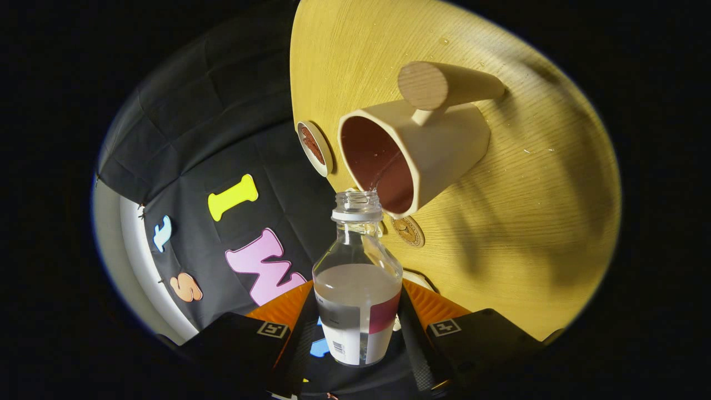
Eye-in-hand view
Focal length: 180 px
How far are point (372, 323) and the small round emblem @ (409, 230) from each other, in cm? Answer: roughly 26.7 cm
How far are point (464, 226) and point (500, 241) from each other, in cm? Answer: roughly 6.0 cm
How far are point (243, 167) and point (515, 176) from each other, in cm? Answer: roughly 100.3 cm
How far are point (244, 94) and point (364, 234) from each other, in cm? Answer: roughly 102.0 cm
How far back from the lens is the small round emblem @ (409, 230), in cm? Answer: roughly 34.6 cm
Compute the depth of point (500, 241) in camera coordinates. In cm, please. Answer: roughly 17.5 cm
